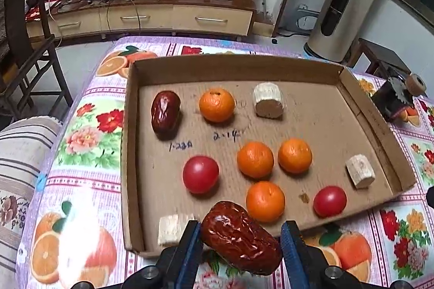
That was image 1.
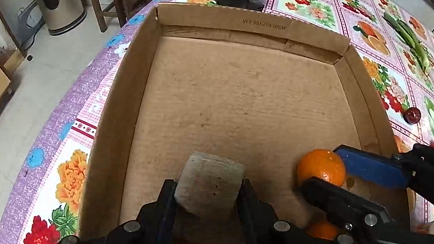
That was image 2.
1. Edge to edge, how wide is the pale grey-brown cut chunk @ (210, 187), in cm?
3.0 centimetres
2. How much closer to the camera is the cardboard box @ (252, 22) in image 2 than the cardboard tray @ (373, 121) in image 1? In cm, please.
10.1 centimetres
